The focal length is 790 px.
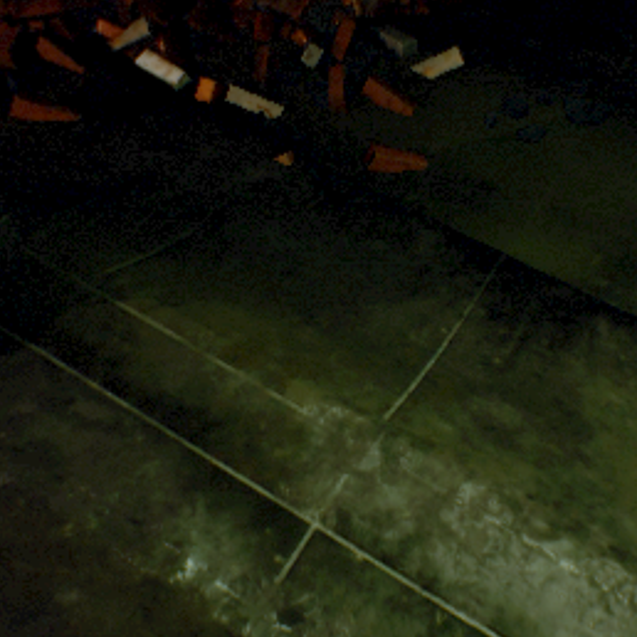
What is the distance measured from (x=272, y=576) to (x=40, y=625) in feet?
2.54

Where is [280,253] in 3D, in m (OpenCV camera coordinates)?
(-0.17, -0.31, 3.63)

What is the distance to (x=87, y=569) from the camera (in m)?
2.63

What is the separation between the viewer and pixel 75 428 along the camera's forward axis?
9.32 feet

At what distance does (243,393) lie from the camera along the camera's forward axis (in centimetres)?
292

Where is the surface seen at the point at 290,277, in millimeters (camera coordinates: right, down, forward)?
(-118, -189, 3527)

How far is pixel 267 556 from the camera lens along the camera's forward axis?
8.54 ft

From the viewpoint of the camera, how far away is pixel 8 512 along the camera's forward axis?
108 inches

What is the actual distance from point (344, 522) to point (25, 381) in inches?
49.7

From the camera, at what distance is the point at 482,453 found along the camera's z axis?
9.50 ft

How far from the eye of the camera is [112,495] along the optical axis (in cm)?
271

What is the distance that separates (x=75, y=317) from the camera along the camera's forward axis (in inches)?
122

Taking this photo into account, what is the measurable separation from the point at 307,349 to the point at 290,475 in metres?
0.58

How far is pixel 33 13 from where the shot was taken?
4.52m

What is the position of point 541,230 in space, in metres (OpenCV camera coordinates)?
(1.15, -0.45, 3.96)

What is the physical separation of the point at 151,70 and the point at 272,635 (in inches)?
127

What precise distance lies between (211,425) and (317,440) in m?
0.38

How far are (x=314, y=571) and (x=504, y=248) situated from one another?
2.00 meters
